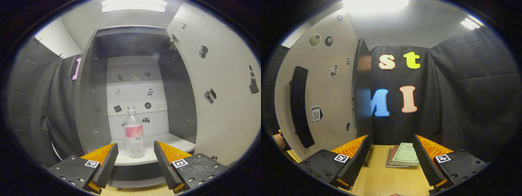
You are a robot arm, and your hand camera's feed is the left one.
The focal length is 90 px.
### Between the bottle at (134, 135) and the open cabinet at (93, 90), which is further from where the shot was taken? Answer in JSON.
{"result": "open cabinet"}

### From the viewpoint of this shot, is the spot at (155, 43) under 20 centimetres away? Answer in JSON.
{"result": false}

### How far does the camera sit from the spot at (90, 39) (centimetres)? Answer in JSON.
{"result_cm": 27.3}

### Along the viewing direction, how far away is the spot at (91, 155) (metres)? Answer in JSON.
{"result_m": 0.089}

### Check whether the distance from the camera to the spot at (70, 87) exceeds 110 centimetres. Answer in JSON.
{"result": false}

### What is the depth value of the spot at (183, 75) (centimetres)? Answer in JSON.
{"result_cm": 30.2}

